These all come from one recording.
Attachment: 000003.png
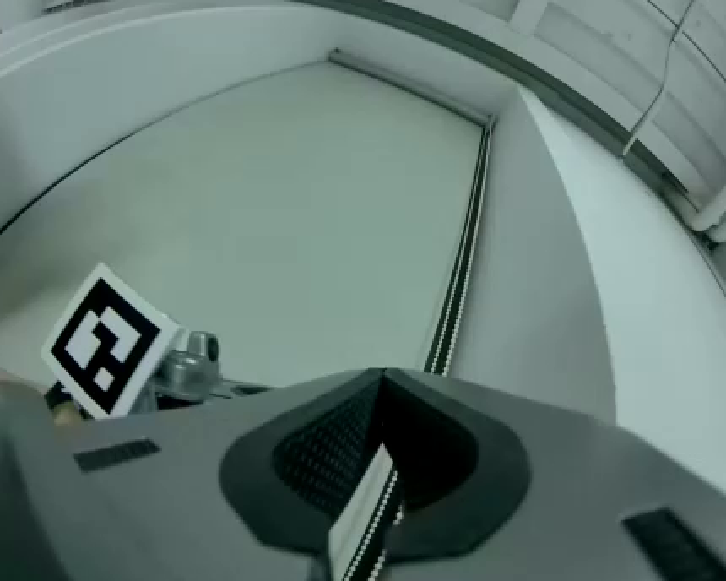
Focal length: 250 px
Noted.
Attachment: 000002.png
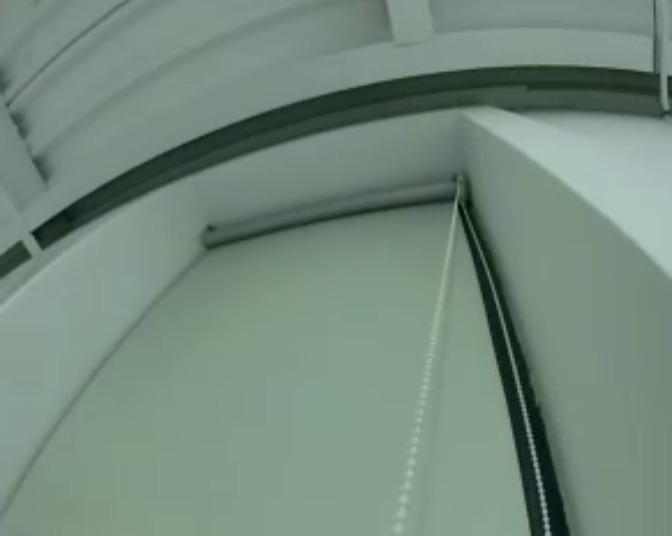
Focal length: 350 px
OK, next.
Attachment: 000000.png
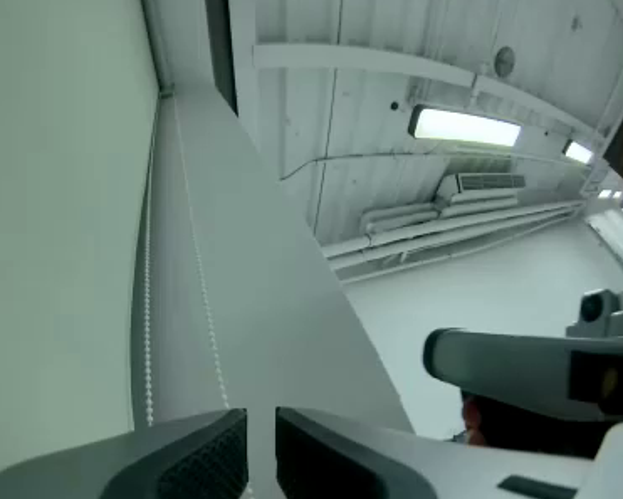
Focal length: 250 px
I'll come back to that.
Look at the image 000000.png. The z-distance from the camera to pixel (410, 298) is ninety-three inches.
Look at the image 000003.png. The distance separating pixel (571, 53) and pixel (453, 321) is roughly fifty-six inches.
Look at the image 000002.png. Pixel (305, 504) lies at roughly twelve inches from the camera.
